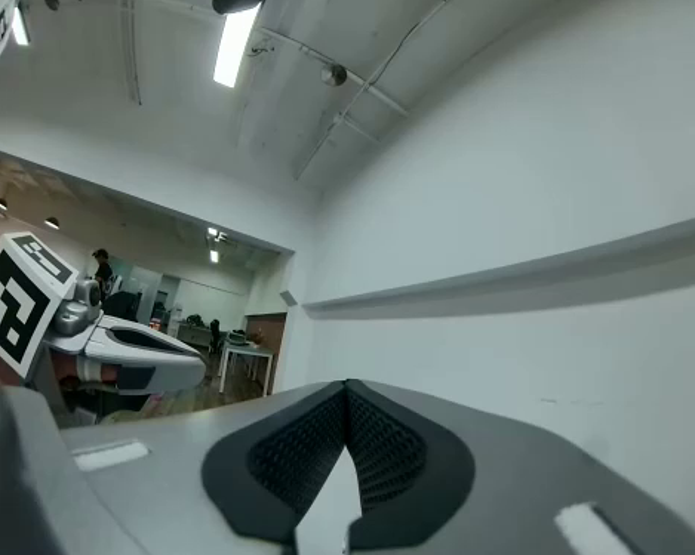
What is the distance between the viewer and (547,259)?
0.632m

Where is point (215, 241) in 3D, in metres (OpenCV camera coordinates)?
(-3.161, -0.831, 4.839)

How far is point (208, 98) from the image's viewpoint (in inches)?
73.60

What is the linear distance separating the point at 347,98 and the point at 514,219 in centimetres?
198.4

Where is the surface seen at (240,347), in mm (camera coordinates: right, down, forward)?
(-1832, 1205, 3540)

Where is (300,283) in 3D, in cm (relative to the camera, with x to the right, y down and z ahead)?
(-58.3, 7.4, 269.4)

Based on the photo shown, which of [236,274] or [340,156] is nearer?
[340,156]

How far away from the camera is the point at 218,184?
7.686 feet

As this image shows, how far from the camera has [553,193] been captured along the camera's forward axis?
615mm

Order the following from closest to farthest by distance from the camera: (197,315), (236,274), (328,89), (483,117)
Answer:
(483,117) < (328,89) < (197,315) < (236,274)

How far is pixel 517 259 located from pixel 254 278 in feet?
19.854

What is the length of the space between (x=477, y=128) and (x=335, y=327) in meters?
1.949

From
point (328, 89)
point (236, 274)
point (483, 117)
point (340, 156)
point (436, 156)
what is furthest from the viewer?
point (236, 274)

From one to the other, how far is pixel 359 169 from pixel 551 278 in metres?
2.082

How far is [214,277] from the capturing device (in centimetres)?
536.6

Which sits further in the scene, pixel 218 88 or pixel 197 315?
pixel 197 315

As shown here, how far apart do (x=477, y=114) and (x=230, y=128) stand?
2792mm

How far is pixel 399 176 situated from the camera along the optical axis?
5.100 feet

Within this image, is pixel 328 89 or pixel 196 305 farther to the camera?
pixel 196 305

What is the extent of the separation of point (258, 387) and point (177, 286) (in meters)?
3.601

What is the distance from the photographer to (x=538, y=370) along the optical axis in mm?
656

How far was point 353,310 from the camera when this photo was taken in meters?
1.930

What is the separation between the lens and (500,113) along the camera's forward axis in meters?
0.861
